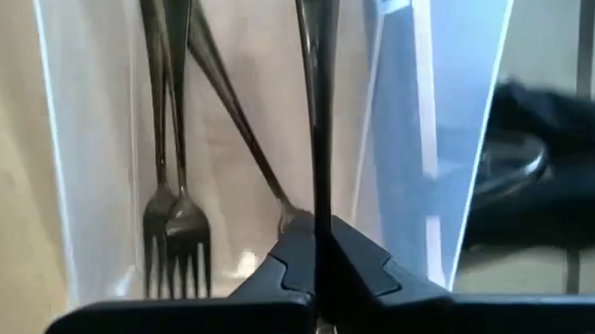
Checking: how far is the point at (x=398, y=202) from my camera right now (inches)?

7.8 inches, roughly.

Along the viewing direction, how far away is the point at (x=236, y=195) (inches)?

Looks like 7.2 inches.

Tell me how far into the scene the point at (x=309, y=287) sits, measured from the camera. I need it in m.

Roughly 0.060 meters.

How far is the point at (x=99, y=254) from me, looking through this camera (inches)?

Somewhere near 6.8 inches.

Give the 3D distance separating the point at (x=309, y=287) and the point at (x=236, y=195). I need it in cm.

The distance is about 12.8 centimeters.

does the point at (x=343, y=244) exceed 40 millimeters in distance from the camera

Yes.

